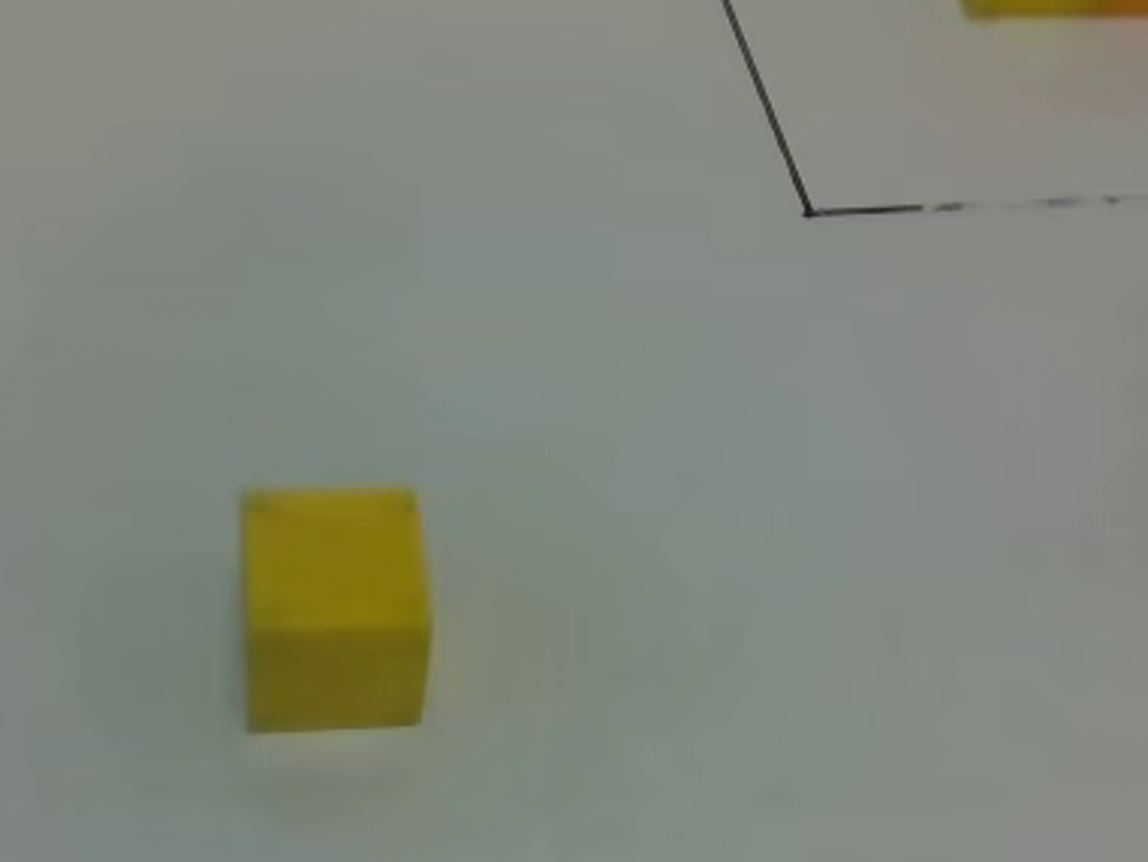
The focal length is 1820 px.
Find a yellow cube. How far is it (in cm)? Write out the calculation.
Location: (332, 559)
Opposite edges: (334, 493), (340, 728)
Span in pixels = √((340 - 334)² + (728 - 493)²) = 235 px
Real span ≈ 5.1 cm
Distance from the camera = focal length × real span / span in pixels = 1820 × 5.1 / 235 = 39.5 cm
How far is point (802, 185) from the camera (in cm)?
52.9
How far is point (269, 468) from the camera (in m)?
0.450
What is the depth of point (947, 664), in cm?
42.7
